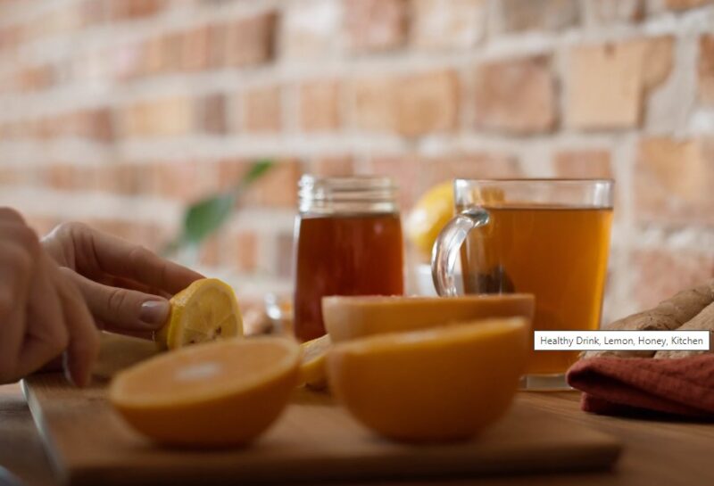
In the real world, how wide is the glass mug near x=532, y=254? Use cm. 10.1
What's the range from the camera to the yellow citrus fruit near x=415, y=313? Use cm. 73.1
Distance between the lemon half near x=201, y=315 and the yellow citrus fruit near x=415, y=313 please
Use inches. 7.2
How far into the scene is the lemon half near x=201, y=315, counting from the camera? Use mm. 881
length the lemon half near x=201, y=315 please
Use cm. 4.6
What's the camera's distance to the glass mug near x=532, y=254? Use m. 0.904
